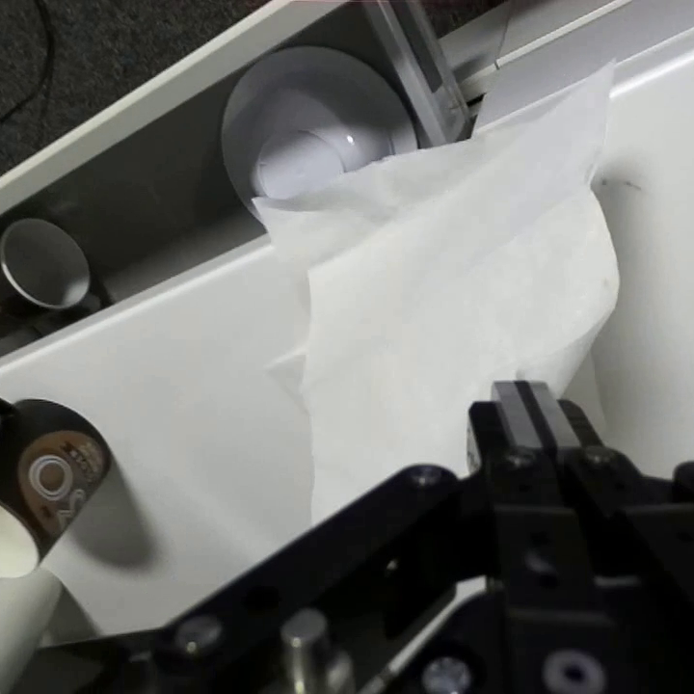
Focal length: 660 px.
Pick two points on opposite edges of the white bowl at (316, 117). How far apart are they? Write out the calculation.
Real size ≈ 14.9 cm
Edge pixels: (222, 152), (387, 82)
Size in pixels = sqrt((387 - 222)^2 + (152 - 82)^2) = 179 px
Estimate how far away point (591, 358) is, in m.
0.368
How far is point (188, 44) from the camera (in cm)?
121.8
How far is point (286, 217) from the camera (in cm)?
35.4
